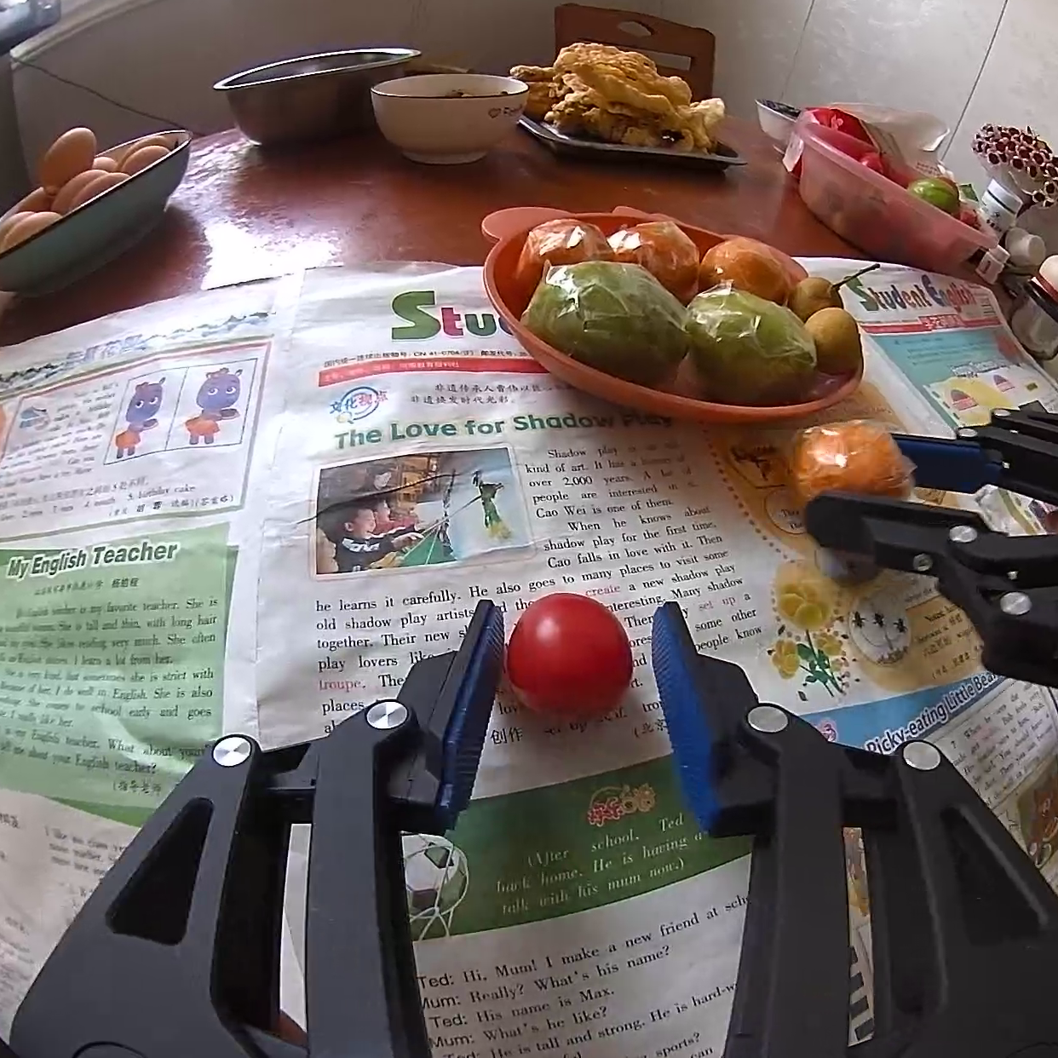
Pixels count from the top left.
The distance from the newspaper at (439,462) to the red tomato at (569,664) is 78 millimeters.
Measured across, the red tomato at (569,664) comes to 28 millimeters.
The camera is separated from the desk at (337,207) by 256 millimeters.
